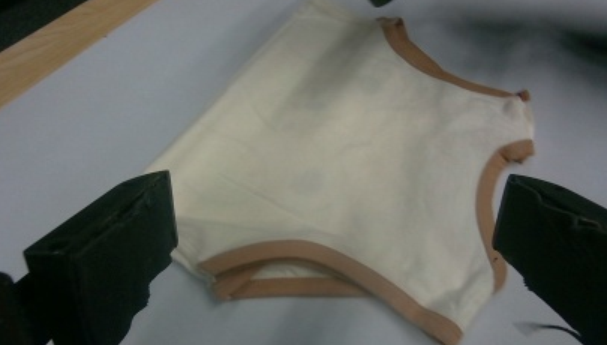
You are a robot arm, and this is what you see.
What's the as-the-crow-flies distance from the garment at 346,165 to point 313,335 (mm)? 115
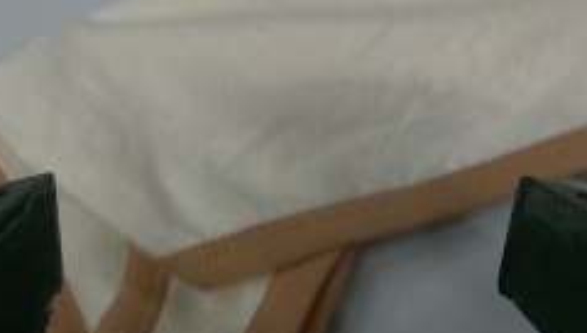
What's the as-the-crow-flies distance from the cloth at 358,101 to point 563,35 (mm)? 73
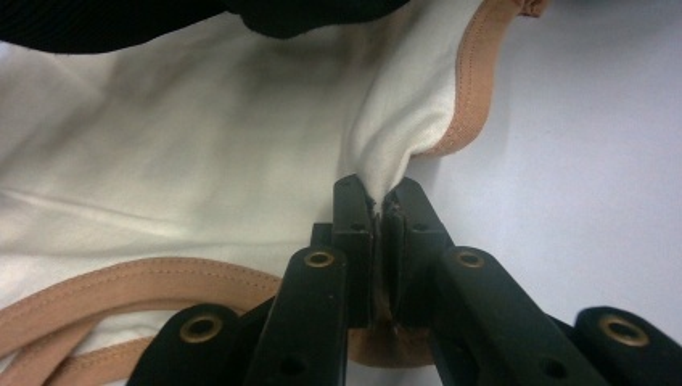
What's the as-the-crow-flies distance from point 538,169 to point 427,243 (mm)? 93
